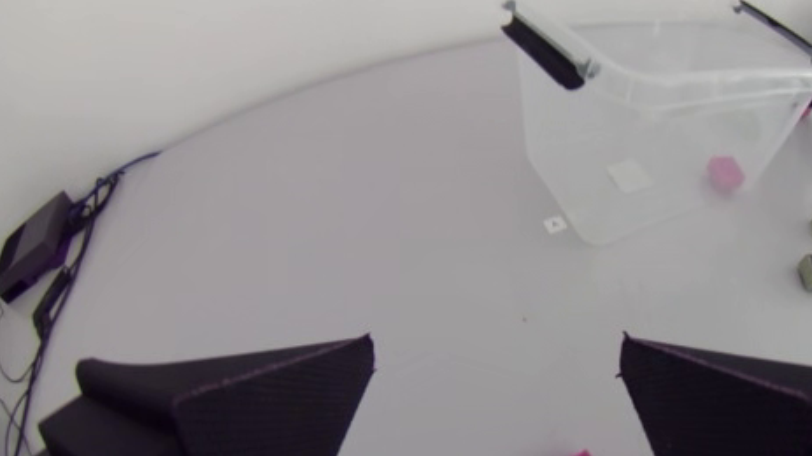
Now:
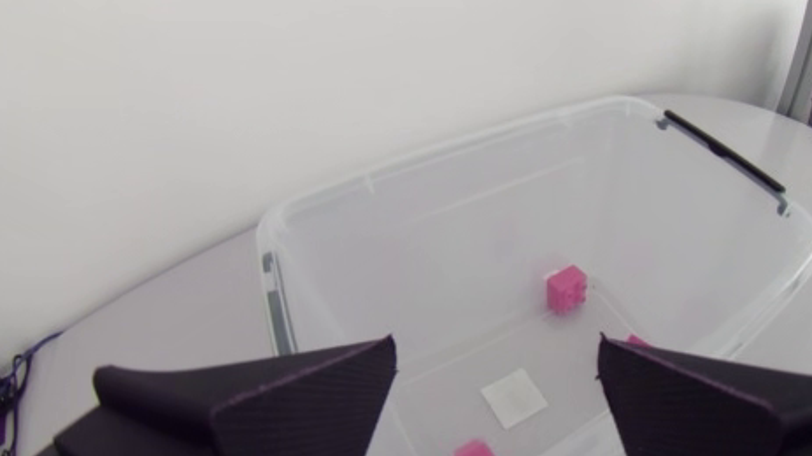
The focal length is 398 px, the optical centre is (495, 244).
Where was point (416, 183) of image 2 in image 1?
out of view
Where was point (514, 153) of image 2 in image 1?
[647, 1]
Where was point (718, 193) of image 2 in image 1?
[772, 51]
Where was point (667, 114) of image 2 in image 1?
[741, 2]
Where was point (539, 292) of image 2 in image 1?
hidden
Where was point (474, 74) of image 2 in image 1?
out of view
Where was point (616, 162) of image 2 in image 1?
[704, 31]
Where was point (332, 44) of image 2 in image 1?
out of view
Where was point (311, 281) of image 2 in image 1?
hidden
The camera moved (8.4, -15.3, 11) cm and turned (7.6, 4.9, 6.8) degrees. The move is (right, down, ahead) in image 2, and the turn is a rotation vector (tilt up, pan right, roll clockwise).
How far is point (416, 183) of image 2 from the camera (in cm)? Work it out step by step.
Match in image 1: out of view, so can't triangulate
Depth by eye ~ 23.2 cm
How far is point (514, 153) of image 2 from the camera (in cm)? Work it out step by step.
Match in image 1: (647, 1)
Lens distortion: too large to triangulate
Depth by eye ~ 25.8 cm
